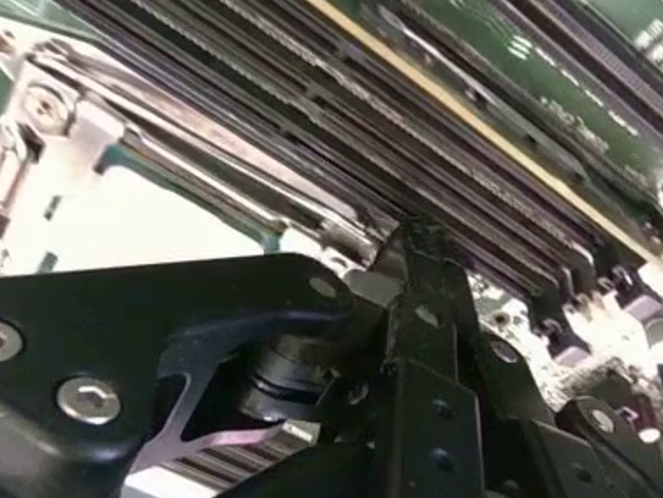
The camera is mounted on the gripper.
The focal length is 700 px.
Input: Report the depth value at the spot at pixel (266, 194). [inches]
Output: Measured from the camera, the spot at pixel (266, 194) is 6.1 inches away.
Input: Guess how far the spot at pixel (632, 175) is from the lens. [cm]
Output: In this image, the depth of the spot at pixel (632, 175) is roughly 14.5 centimeters.
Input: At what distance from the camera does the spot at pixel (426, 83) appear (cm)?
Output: In this image, the depth of the spot at pixel (426, 83) is roughly 13.5 centimeters.
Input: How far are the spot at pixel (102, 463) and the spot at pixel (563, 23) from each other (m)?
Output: The 3D distance between the spot at pixel (102, 463) and the spot at pixel (563, 23) comes to 0.099 meters.
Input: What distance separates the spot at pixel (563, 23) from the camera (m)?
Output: The estimated depth of the spot at pixel (563, 23) from the camera is 0.118 meters.
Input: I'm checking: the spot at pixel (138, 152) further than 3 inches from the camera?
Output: Yep
